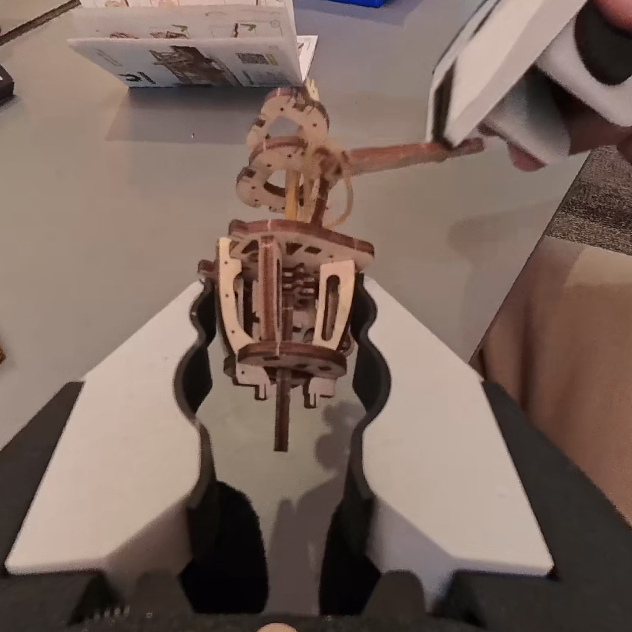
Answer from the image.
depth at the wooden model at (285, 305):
12.7 cm.
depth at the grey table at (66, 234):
31.0 cm.
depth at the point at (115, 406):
8.4 cm.
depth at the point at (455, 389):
9.4 cm.
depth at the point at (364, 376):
10.9 cm.
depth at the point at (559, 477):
7.7 cm.
